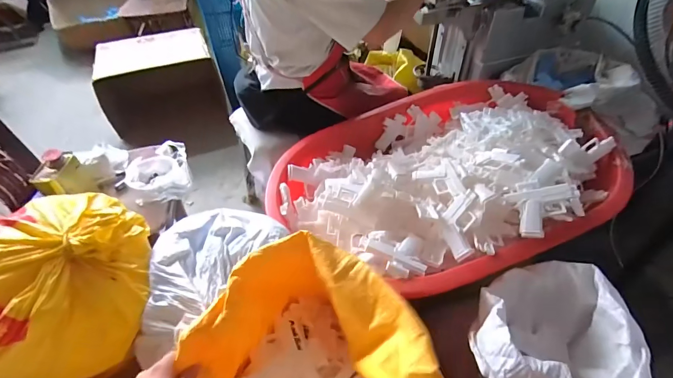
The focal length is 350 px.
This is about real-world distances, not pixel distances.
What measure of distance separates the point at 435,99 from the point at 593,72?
0.51 meters

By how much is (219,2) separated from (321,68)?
1.32 m

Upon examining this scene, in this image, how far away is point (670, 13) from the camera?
0.67m

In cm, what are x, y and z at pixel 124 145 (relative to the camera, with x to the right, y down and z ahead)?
(-122.4, -25.2, 204.4)

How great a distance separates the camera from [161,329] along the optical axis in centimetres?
61.1

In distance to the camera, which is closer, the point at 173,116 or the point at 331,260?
the point at 331,260

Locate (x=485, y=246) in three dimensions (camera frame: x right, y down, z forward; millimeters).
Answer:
(311, 119, 735)

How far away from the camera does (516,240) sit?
0.76 meters

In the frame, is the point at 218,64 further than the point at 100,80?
Yes

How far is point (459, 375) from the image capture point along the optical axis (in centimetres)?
78.2

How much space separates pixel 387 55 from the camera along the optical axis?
5.719 feet

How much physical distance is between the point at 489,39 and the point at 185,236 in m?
1.14

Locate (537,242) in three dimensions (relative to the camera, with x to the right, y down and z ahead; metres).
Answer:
(0.419, 0.112, 0.738)

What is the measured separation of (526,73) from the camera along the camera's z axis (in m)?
1.25

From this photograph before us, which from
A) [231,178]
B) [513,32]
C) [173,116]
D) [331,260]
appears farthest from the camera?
[173,116]

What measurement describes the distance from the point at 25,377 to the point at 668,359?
1.61 metres

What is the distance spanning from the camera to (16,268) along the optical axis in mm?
598

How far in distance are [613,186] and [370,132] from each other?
65.3 centimetres

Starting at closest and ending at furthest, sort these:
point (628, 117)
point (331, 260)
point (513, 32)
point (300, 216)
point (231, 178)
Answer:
1. point (331, 260)
2. point (300, 216)
3. point (628, 117)
4. point (513, 32)
5. point (231, 178)

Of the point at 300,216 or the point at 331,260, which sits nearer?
the point at 331,260

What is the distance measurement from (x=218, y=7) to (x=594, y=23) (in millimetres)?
1811

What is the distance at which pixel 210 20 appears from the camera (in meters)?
2.04

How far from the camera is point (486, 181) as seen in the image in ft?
2.77
